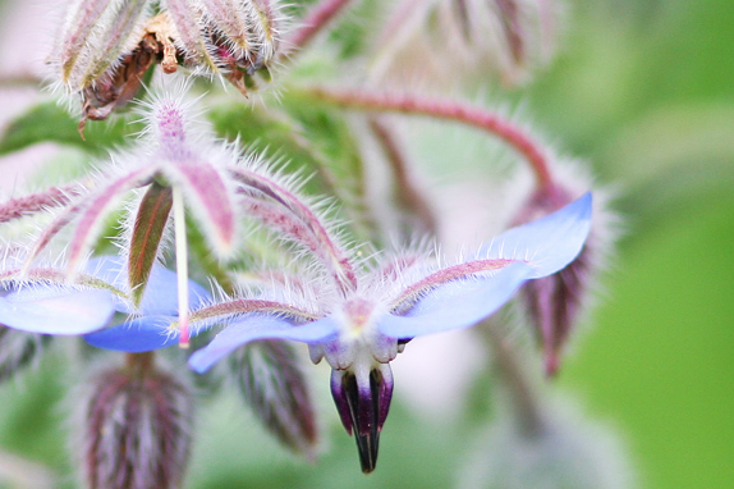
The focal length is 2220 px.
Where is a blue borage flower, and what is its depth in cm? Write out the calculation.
Position in the image: (375, 312)
Opposite edges: (87, 339), (578, 251)
Apparent span = √((578 - 87)² + (339 - 251)²) = 499 px
True span ≈ 2.8 cm
Distance from the camera = focal length × true span / apparent span = 2220 × 2.8 / 499 = 12.5 cm
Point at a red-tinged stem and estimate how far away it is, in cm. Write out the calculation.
Position in the image: (449, 115)
Opposite edges: (303, 90), (546, 156)
Apparent span = √((546 - 303)² + (156 - 90)²) = 252 px
True span ≈ 1.6 cm
Distance from the camera = focal length × true span / apparent span = 2220 × 1.6 / 252 = 14.1 cm
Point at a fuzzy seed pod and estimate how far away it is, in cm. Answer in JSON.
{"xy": [134, 440], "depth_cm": 13.6}
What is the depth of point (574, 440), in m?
0.17
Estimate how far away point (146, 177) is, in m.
0.13
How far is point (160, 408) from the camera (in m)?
0.14
